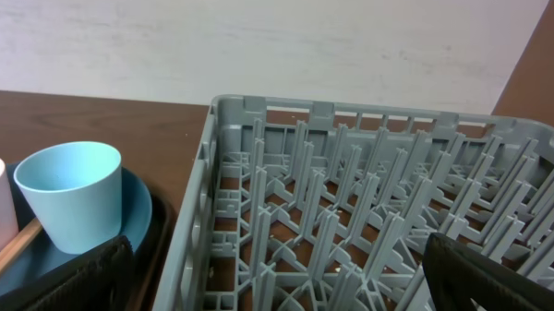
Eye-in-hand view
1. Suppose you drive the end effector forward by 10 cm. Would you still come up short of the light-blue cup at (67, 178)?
yes
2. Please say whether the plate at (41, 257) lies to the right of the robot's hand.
no
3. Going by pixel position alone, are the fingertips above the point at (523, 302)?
yes
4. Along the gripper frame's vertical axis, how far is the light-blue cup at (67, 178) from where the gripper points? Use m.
down: 0.068 m
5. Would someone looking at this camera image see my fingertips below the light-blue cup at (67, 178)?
yes
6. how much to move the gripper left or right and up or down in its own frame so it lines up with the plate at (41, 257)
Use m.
left: 0.206 m / down: 0.125 m
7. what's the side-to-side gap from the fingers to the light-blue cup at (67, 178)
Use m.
left: 0.192 m
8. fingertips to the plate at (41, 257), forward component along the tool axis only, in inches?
5.0 in
